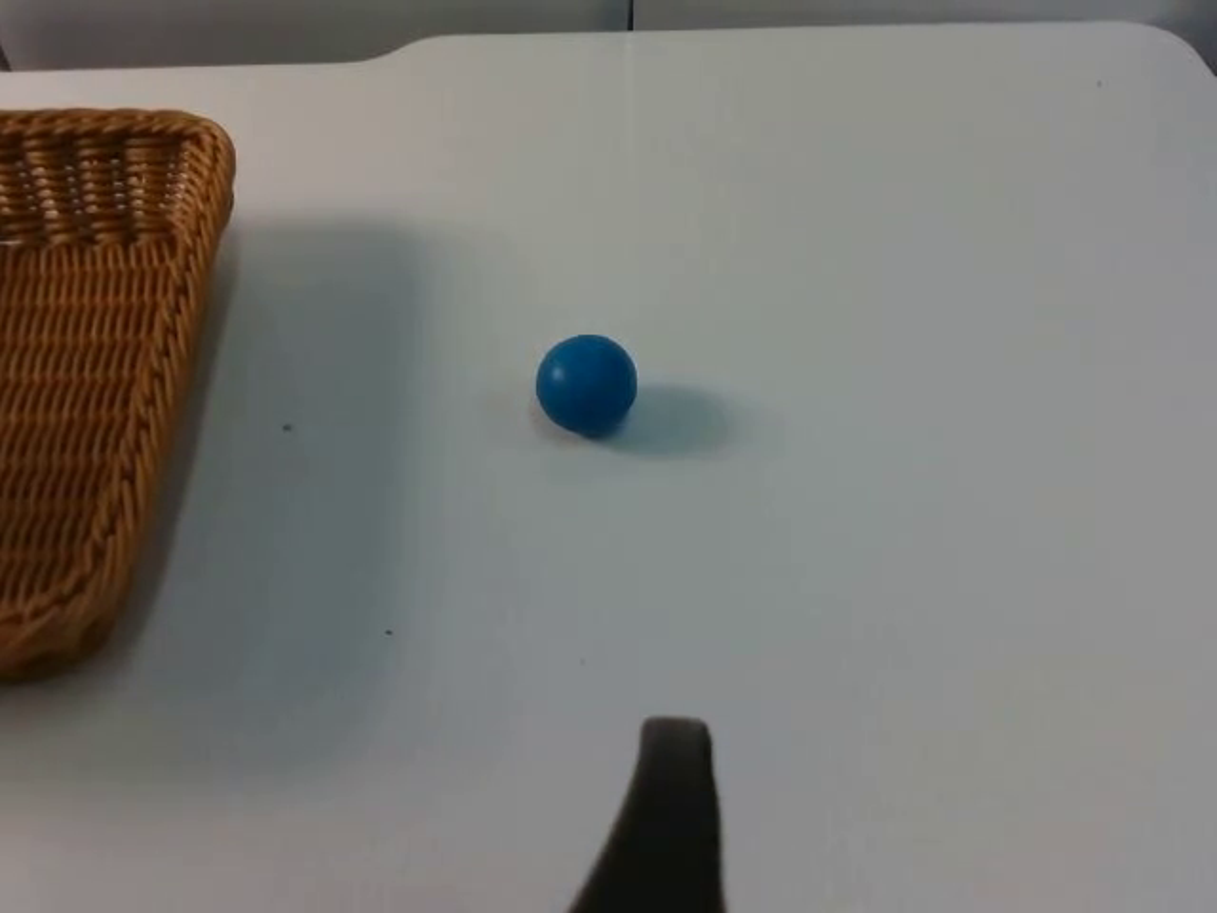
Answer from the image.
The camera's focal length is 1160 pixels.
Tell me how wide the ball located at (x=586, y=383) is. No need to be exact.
0.04 metres
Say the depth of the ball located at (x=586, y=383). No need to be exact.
0.49 metres
